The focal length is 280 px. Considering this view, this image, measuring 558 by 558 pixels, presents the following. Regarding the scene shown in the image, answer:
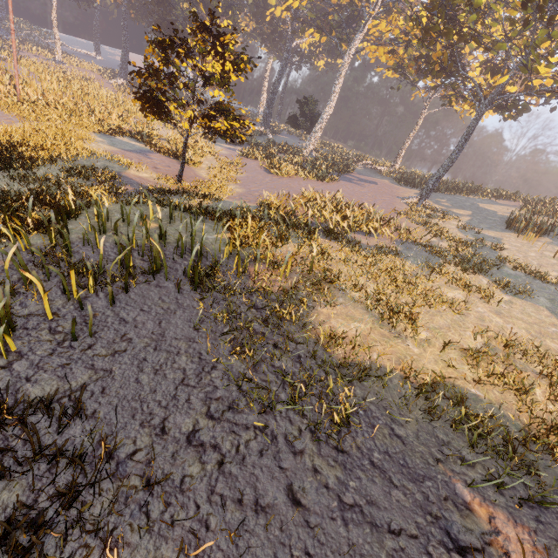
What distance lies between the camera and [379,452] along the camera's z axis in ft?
13.7

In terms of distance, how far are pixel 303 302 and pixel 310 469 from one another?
405 centimetres

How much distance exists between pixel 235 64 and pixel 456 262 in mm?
12969

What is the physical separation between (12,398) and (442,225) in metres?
19.8

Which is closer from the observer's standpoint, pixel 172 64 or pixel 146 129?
pixel 172 64

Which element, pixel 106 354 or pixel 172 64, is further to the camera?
pixel 172 64

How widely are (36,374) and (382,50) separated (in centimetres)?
3624

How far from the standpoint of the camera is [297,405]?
4500 mm

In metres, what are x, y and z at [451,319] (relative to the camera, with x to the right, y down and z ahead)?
(4.89, 1.15, 7.92)

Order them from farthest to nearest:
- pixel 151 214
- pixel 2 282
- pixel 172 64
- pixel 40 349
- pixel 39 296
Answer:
pixel 172 64, pixel 151 214, pixel 39 296, pixel 2 282, pixel 40 349

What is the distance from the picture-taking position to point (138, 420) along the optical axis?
155 inches

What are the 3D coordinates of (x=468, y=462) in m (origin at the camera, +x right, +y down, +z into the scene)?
(2.78, 2.69, 4.09)

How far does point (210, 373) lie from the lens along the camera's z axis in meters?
4.84

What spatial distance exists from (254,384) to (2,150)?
52.1 ft

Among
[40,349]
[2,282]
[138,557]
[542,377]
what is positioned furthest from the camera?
[542,377]

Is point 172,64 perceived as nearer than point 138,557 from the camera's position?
No

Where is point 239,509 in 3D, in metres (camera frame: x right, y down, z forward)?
(-0.46, 2.70, 3.27)

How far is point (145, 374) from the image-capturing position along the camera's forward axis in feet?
15.0

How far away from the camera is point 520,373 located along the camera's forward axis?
19.0ft

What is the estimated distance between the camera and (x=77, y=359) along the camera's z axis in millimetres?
4570

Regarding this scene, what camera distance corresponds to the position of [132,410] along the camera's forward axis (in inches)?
159

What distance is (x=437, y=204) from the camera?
2281 centimetres

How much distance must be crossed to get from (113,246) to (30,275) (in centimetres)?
318
